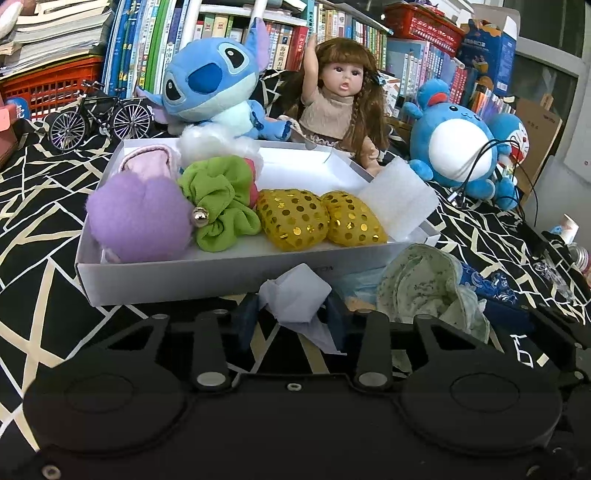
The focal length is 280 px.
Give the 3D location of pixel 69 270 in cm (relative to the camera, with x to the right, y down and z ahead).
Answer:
(-16.3, 2.7, 15.0)

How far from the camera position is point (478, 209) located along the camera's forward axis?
1.516 ft

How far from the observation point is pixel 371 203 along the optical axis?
26.4cm

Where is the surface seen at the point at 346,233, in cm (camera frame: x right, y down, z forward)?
(4.4, 0.0, 22.9)

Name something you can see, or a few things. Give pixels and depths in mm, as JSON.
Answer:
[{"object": "white box", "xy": [222, 271], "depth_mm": 160}, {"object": "green scrunchie", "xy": [218, 203], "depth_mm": 200}, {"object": "crumpled white tissue", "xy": [296, 299], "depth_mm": 136}, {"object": "model bicycle", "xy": [100, 115], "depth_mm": 328}, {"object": "doll", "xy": [344, 107], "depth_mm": 429}, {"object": "purple plush", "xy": [140, 214], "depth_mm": 162}]

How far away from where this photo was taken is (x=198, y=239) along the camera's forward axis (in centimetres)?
19.8

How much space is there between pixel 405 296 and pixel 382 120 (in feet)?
1.246

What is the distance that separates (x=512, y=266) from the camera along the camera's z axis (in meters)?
0.308

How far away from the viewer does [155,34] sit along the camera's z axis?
332mm

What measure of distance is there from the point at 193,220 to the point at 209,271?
0.158ft

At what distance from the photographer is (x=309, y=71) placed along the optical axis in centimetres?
39.2

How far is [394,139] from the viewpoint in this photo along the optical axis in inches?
21.95

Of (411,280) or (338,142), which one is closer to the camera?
(411,280)

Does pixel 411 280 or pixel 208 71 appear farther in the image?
pixel 208 71

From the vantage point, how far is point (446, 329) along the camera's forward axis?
80 mm

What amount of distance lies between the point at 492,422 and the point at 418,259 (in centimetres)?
11.7

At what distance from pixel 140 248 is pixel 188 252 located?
0.132 feet

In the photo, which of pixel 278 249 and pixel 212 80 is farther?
pixel 212 80
